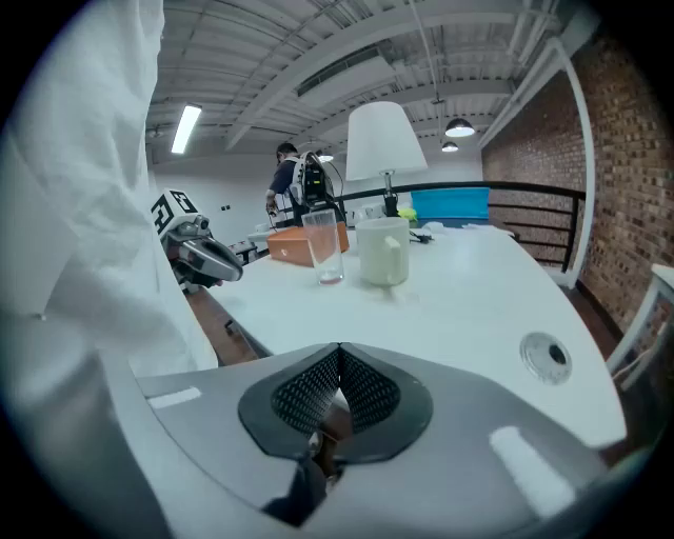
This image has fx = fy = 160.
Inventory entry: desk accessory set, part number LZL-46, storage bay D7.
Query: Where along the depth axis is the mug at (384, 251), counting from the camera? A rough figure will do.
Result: Maybe 239 mm.
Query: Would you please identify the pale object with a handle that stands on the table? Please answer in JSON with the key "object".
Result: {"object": "mug"}
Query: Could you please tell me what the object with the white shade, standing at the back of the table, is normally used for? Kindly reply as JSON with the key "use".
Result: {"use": "giving light"}
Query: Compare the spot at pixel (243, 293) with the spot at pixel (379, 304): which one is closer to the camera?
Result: Closer: the spot at pixel (379, 304)
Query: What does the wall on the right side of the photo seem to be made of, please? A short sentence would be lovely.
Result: The wall on the right seems to be made of brick.
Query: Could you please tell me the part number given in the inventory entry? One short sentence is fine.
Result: The part number is LZL-46.
